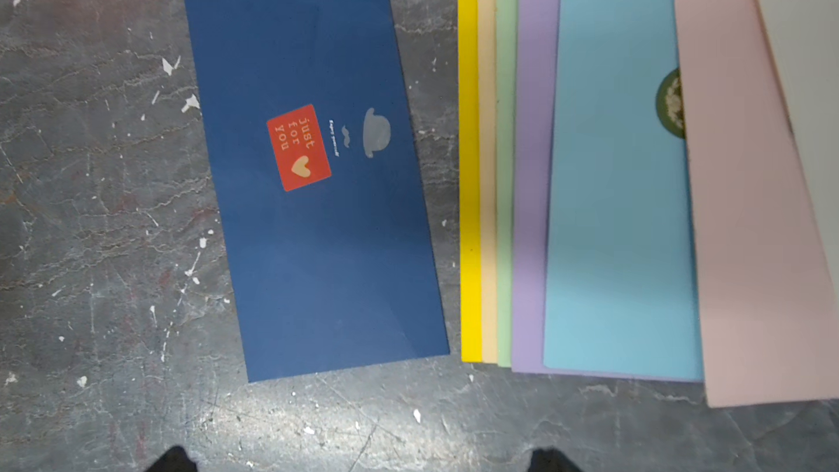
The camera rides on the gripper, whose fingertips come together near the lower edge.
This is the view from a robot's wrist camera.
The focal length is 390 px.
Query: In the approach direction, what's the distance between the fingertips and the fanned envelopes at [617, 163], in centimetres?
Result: 12 cm
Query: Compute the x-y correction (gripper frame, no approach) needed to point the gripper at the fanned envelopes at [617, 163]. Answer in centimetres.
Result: 11 cm right, 4 cm up
